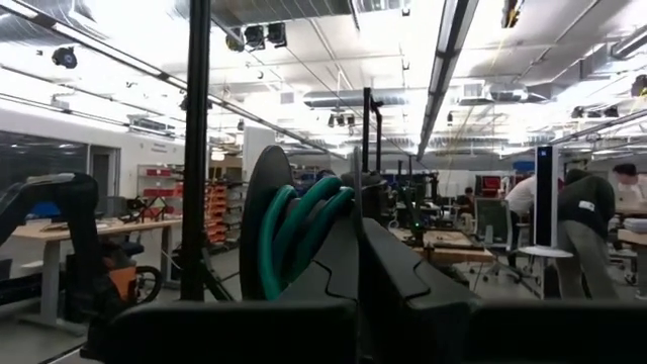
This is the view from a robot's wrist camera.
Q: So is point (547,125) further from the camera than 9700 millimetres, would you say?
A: nope
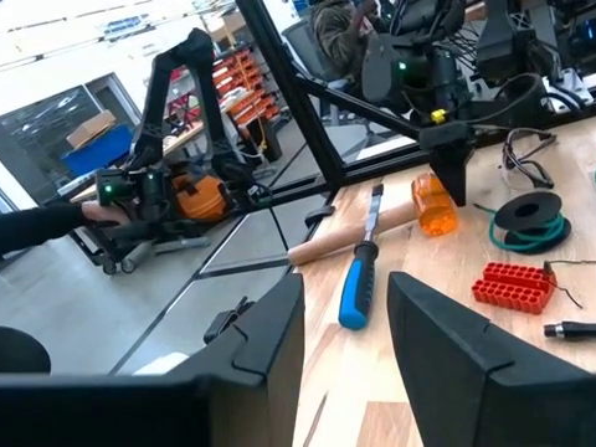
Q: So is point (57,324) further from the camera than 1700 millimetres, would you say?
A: yep
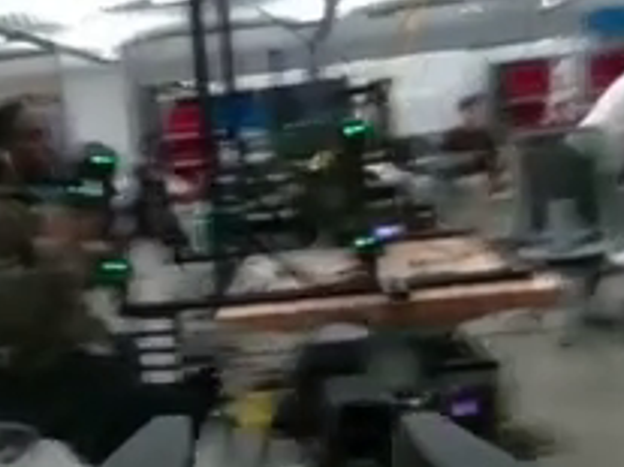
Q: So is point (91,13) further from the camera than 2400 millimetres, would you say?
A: yep
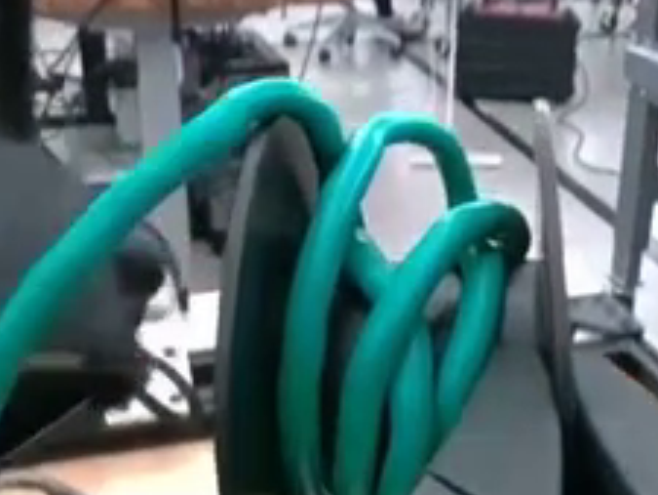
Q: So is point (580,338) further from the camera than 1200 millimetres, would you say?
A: nope
